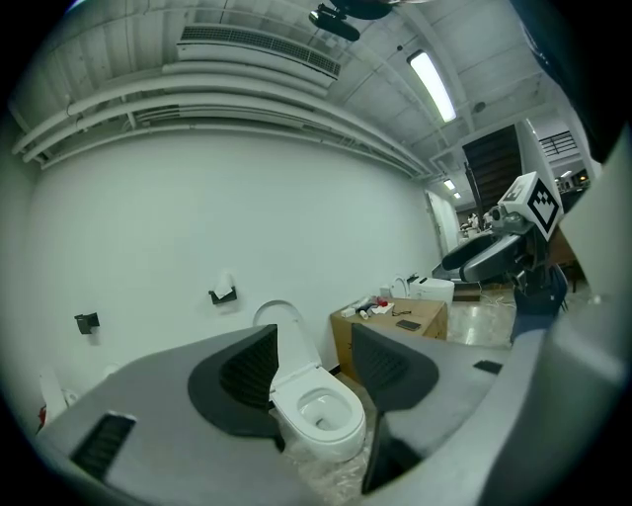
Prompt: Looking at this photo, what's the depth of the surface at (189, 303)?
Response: 0.81 meters.

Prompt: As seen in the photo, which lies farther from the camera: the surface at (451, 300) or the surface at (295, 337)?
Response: The surface at (451, 300).

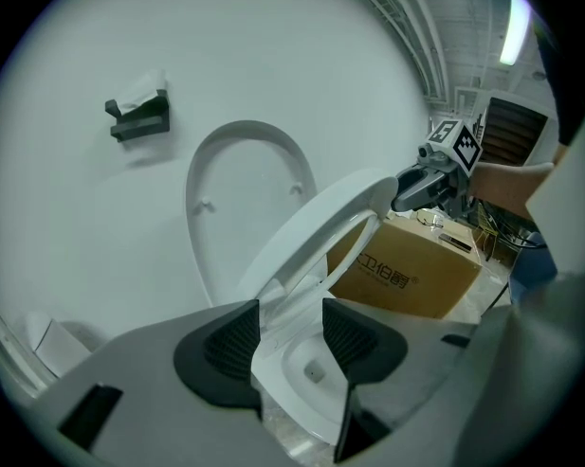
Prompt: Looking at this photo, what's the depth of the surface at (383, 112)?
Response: 0.83 meters.

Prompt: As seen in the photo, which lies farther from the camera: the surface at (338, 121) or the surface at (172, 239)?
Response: The surface at (338, 121).

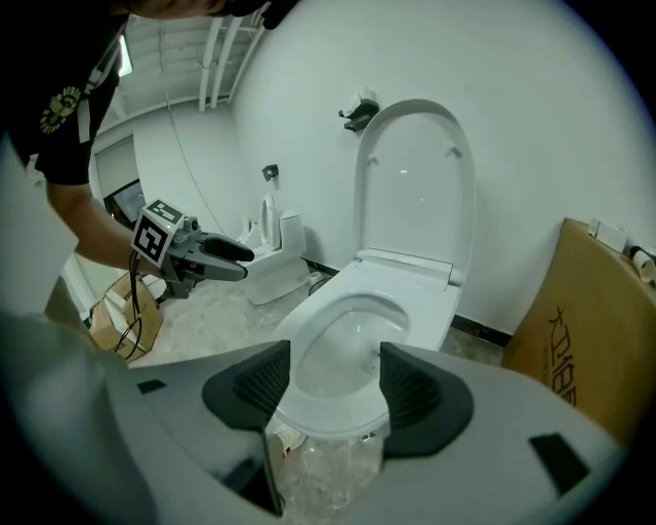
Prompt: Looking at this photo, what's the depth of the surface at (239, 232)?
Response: 2.33 meters.

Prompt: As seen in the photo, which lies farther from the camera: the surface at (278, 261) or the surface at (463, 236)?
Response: The surface at (278, 261).

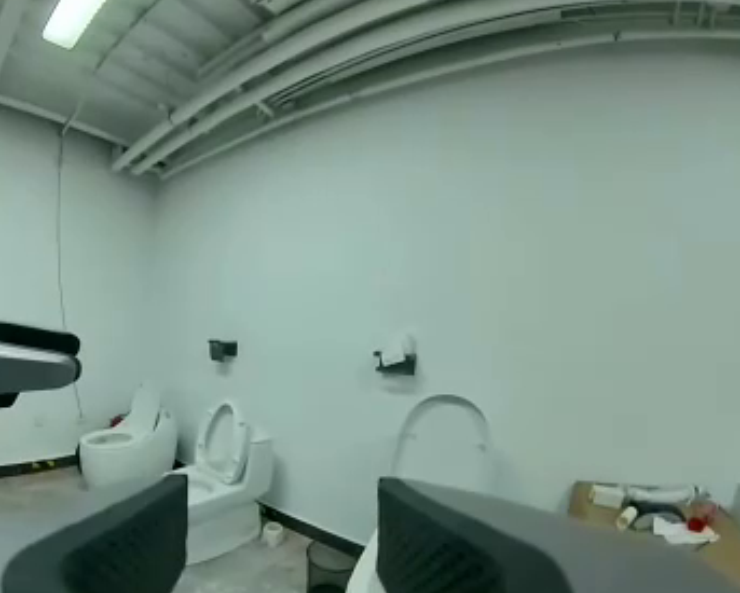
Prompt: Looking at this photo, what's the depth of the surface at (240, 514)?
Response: 1.44 meters.

